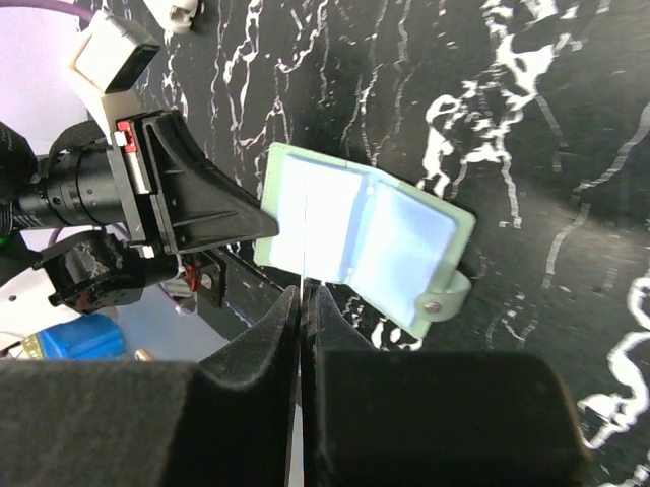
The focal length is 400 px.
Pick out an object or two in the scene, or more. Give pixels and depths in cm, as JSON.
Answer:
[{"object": "open wallet", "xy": [376, 238], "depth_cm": 29.6}]

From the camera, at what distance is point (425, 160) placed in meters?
0.260

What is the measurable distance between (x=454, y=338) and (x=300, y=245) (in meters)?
0.136

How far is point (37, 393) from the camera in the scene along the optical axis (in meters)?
0.031

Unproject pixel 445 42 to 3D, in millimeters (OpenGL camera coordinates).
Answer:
(70, 120, -231)

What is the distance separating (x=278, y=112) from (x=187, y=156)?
91 millimetres

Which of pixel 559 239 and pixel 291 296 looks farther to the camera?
pixel 559 239

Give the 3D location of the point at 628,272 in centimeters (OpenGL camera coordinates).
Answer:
(15.5, -1.3, -20.2)

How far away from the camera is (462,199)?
0.823ft

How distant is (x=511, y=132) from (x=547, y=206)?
0.046 m

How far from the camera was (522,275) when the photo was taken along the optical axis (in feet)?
0.783

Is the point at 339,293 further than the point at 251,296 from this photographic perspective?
No

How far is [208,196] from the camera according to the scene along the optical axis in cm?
29.4

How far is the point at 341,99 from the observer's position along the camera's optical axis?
0.954 ft

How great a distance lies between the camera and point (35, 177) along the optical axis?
0.275m

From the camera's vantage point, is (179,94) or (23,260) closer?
(23,260)

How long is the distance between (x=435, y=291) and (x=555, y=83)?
0.135 meters

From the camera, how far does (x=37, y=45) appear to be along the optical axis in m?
0.554
